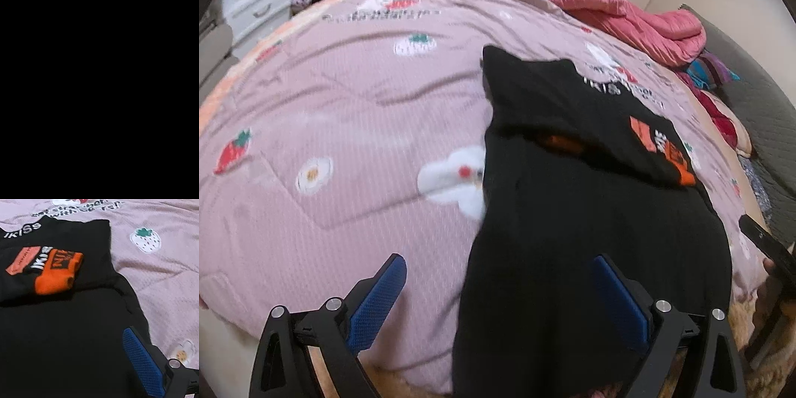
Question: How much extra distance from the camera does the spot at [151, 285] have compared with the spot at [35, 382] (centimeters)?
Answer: 8.3cm

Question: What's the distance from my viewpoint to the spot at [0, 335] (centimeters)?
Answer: 17.8cm

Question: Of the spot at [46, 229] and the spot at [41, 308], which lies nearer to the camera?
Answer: The spot at [41, 308]

